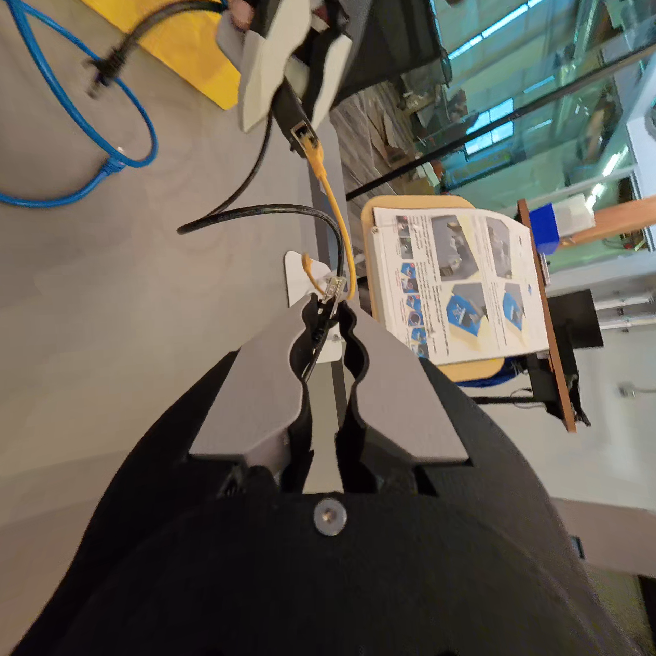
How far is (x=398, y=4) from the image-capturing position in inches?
42.31

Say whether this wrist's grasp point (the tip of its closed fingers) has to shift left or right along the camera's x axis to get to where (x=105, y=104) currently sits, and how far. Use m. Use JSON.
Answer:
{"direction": "left", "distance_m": 0.252}

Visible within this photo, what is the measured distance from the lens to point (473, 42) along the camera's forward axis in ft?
15.644

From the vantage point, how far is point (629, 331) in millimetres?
3337

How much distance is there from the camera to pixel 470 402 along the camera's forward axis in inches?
3.07

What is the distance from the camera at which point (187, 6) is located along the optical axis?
0.680ft

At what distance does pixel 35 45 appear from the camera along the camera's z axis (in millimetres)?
184

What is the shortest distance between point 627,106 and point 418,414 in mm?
4890

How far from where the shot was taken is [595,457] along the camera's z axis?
11.420 feet

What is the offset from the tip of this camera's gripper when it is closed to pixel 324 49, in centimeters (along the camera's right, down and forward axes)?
(-0.4, -20.5, 6.4)

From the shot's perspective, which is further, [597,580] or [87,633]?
[597,580]

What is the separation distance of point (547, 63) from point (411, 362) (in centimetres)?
751.4

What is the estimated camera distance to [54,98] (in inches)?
10.77

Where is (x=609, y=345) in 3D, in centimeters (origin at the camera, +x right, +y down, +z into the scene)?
(350.5, 22.3, 342.5)

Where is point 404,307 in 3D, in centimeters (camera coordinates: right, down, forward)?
(12.8, -3.4, 46.5)

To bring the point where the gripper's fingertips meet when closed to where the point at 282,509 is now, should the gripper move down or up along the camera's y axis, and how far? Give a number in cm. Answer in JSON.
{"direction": "down", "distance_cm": 4.8}

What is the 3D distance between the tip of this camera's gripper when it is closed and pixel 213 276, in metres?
0.297

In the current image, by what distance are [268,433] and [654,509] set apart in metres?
5.366

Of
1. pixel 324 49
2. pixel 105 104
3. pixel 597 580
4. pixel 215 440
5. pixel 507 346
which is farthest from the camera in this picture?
pixel 597 580

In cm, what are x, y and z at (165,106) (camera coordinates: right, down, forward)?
(-22.2, -30.2, 37.5)

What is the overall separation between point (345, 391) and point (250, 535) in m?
0.601

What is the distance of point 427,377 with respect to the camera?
0.086m

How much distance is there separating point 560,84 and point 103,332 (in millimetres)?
7075

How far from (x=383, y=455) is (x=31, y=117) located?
41.4 cm

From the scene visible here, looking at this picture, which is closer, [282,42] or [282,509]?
[282,509]

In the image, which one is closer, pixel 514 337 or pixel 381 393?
pixel 381 393

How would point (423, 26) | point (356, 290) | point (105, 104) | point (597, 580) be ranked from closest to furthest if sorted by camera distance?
1. point (105, 104)
2. point (356, 290)
3. point (423, 26)
4. point (597, 580)
